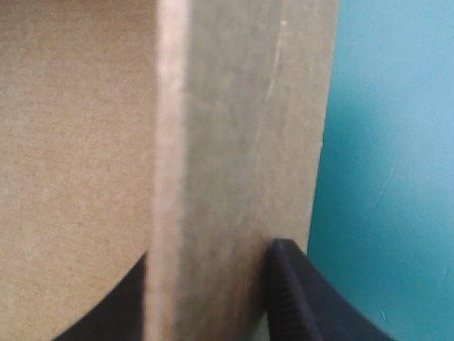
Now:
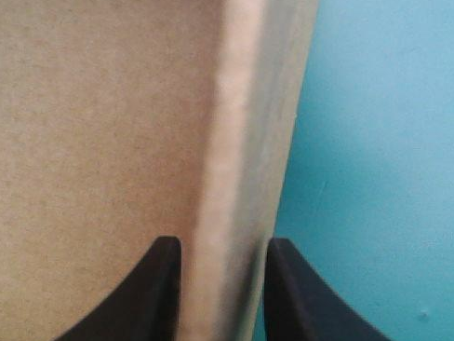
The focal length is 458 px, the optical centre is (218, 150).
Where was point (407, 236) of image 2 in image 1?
out of view
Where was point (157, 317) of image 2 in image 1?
on the gripper
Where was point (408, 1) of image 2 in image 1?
out of view
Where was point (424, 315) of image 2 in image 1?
out of view
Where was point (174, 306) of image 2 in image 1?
on the gripper
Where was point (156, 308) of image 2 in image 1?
on the gripper
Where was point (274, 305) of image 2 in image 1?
on the gripper
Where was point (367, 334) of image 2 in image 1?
on the gripper
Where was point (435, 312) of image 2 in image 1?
out of view
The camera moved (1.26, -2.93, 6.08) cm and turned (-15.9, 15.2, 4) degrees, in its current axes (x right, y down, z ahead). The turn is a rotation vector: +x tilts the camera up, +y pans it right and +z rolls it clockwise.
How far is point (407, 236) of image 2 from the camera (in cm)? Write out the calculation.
Same point in image 1: out of view, so can't triangulate
Depth ~ 18.5 cm
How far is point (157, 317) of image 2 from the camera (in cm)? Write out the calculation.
Same point in image 1: it moves with the camera, so can't triangulate
Depth ~ 8.6 cm
